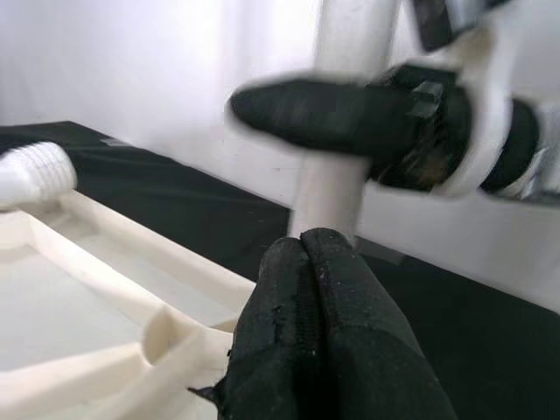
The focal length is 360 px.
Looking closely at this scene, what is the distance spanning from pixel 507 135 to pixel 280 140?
103mm

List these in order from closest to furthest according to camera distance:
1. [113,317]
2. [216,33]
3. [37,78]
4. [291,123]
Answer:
[291,123] < [113,317] < [216,33] < [37,78]

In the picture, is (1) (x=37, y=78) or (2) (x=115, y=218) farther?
(1) (x=37, y=78)

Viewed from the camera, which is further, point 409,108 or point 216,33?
point 216,33

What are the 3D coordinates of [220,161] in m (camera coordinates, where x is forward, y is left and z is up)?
(0.551, 0.092, 0.080)

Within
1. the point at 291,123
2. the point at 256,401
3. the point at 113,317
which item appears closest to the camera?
the point at 256,401

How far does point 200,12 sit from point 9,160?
0.320m

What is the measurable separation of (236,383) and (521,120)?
0.168 meters

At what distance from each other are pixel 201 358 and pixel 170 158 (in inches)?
17.65

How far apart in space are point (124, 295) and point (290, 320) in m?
0.217

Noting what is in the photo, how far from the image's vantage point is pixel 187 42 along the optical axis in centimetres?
50.7

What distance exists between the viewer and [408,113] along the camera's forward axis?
14.3 cm

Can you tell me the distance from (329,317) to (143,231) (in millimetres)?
270

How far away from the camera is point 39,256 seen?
28.6 centimetres

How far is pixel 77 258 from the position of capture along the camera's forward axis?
0.883 feet

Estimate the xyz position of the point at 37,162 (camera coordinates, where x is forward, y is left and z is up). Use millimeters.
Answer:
(294, 203, 43)

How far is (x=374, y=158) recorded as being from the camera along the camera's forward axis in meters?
0.151

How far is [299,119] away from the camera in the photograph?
0.451 ft

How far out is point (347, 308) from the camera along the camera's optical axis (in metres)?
0.062

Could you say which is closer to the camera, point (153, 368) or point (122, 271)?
point (153, 368)

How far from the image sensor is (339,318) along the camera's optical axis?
0.062 m

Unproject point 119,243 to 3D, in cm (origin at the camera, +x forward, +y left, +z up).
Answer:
(32.9, 15.0, -2.9)

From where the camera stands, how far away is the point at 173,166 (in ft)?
1.853
